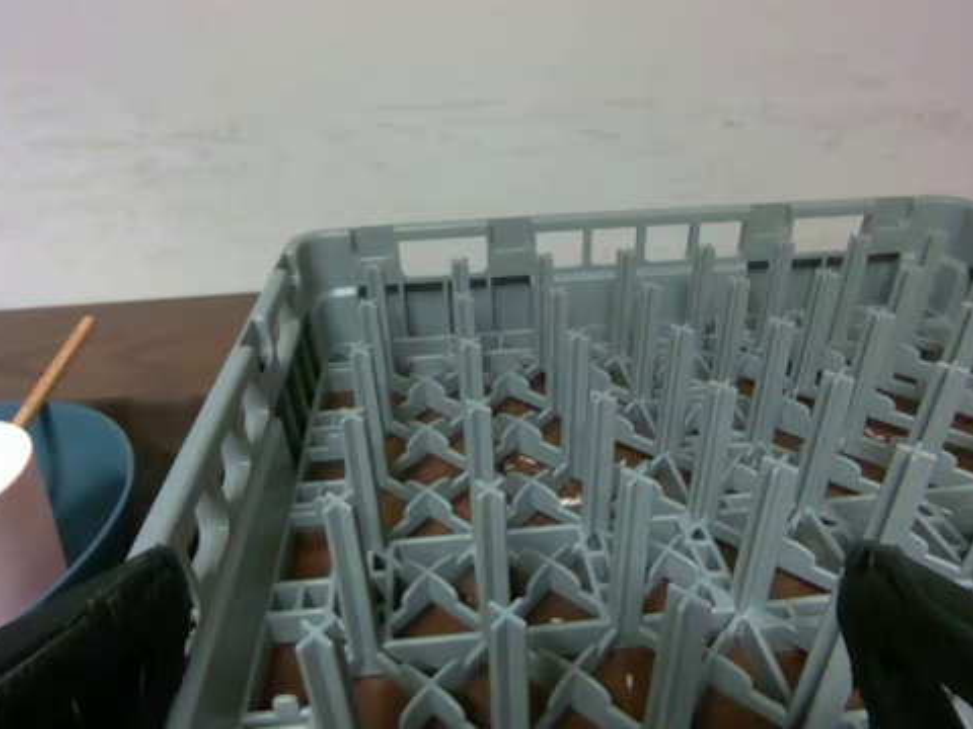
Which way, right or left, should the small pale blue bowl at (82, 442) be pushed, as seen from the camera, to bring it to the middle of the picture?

right

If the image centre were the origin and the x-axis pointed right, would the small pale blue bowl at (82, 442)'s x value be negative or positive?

negative

